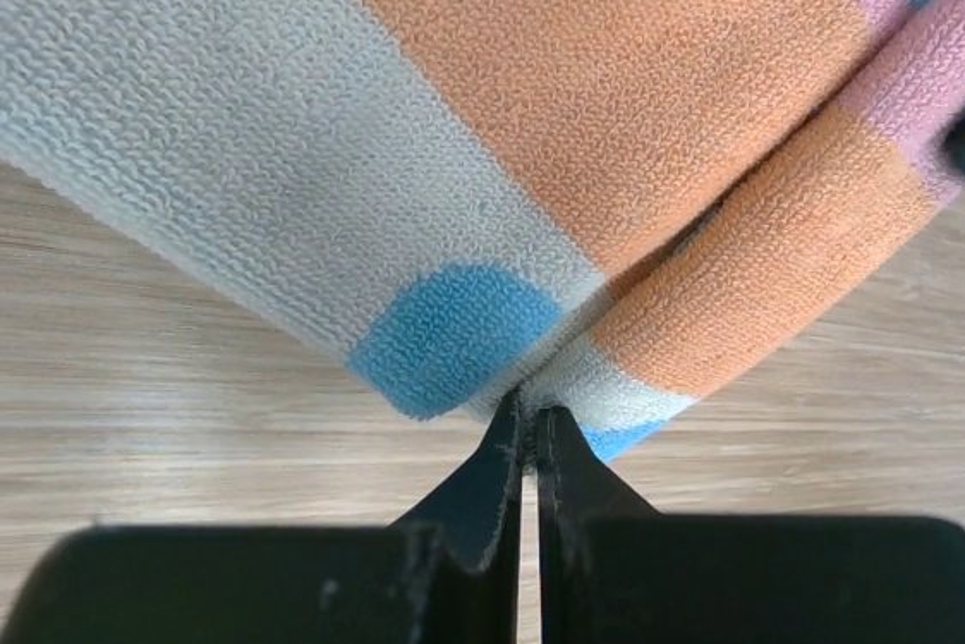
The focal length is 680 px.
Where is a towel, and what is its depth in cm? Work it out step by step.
Pixel: (570, 158)
Edges: (50, 186), (957, 186)
Apparent span = 957 - 50 = 907 px
Real span: about 14.4 cm
Depth = focal length * real span / apparent span = 680 * 14.4 / 907 = 10.8 cm
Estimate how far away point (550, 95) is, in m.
0.105
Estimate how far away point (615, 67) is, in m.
0.106
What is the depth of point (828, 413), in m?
0.234
